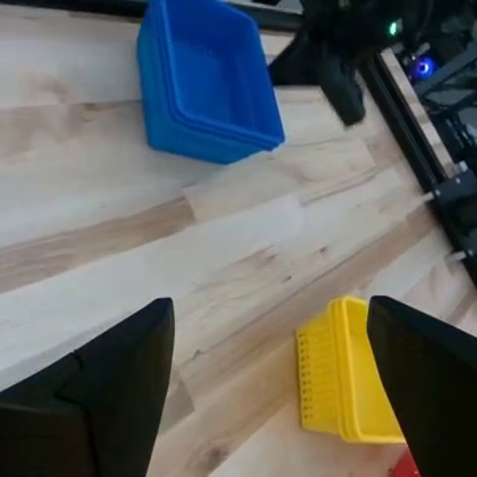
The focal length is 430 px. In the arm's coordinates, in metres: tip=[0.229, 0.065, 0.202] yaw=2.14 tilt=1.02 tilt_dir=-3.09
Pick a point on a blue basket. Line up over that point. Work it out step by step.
Blue basket: pixel (208, 94)
Spot straight below the gripper: (29, 402)
Error right in the image ≈ 0.106 m
Error up in the image ≈ 0.304 m
Image right, in the arm's axes = (cos(yaw), sin(yaw)) = (cos(2.14), sin(2.14)) = (-0.539, 0.842)
Image up, in the arm's axes = (-sin(yaw), cos(yaw)) = (-0.842, -0.539)
Move = error right × image right + error up × image up = 0.106 × (-0.539, 0.842) + 0.304 × (-0.842, -0.539) = (-0.313, -0.075) m
Target = tip + move = (0.229, 0.065) + (-0.313, -0.075) = (-0.084, -0.010) m
Distance to move = √((-0.313)² + (-0.075)²) = 0.322 m
Already lined up (within 0.02 m)? 0.322 ≥ 0.02, so no
